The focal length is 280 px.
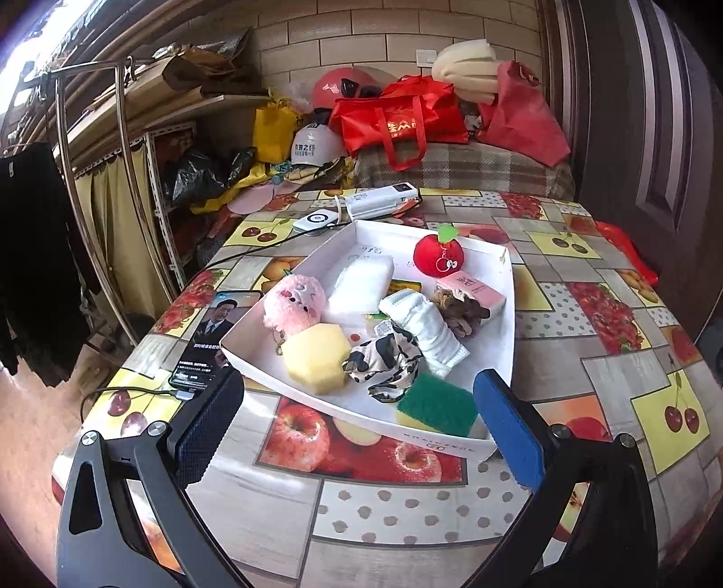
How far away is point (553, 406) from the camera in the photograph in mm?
203

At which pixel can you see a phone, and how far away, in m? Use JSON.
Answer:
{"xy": [213, 339], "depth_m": 0.288}

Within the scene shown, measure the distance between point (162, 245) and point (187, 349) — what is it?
3.094ft

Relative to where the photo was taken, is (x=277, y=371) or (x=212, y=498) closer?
(x=212, y=498)

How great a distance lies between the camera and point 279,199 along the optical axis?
71.8 centimetres

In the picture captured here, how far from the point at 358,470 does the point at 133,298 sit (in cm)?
151.8

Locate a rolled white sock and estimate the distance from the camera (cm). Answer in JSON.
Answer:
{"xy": [427, 328], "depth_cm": 22.6}

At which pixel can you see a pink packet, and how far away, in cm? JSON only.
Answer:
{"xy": [472, 290], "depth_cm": 29.8}

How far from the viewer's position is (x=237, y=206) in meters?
0.963

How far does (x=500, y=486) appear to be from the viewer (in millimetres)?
155

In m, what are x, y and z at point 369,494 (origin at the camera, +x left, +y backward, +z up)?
(-0.008, -0.164, -0.143)

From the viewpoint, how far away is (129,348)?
0.830 metres

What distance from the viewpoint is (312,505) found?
0.157 metres

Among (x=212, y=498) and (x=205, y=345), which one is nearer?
(x=212, y=498)

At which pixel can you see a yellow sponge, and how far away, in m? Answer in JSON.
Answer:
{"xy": [316, 358], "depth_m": 0.240}

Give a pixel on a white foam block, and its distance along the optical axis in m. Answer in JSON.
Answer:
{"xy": [362, 287], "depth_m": 0.296}

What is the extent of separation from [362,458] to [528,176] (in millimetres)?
887

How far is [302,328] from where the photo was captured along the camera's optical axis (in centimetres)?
27.8

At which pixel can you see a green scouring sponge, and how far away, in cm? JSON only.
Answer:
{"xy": [436, 403], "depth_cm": 19.6}

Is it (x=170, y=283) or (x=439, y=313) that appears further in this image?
(x=170, y=283)

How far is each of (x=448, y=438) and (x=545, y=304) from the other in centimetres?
26.6

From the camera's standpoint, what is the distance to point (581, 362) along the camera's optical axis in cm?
23.7

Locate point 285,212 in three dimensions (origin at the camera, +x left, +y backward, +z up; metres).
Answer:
(0.170, -0.615, 0.194)
